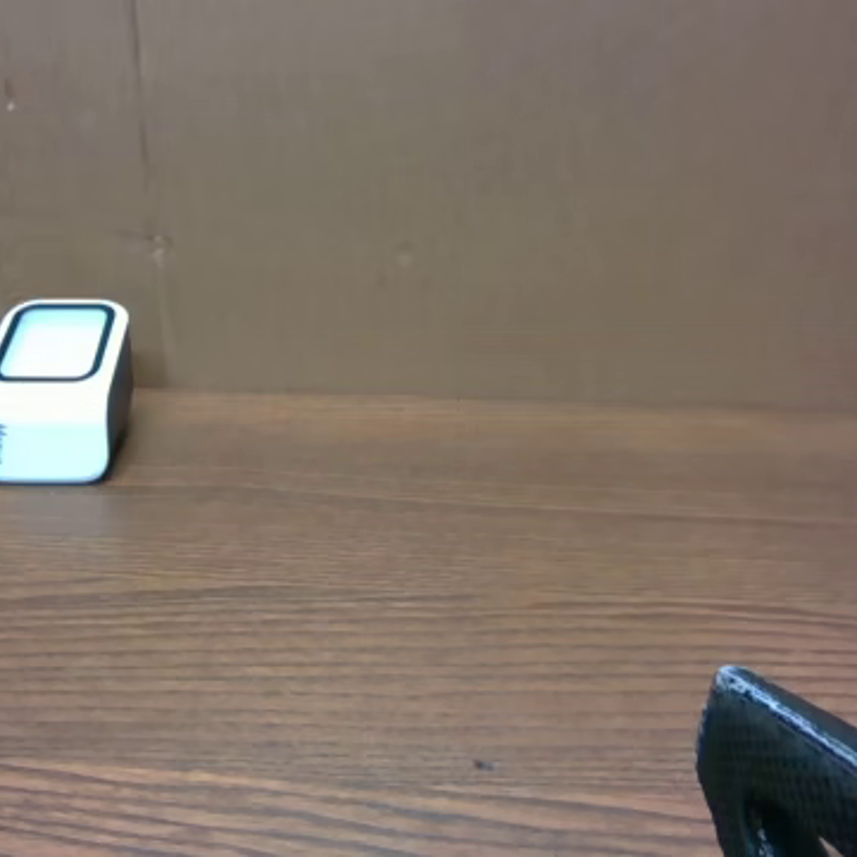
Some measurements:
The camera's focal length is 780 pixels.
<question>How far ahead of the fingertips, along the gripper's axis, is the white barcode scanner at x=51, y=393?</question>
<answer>Approximately 15.0in.</answer>
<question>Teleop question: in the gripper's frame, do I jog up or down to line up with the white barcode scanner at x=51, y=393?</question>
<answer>It's down.</answer>
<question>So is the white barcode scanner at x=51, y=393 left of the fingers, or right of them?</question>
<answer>Left, judging by the image.</answer>
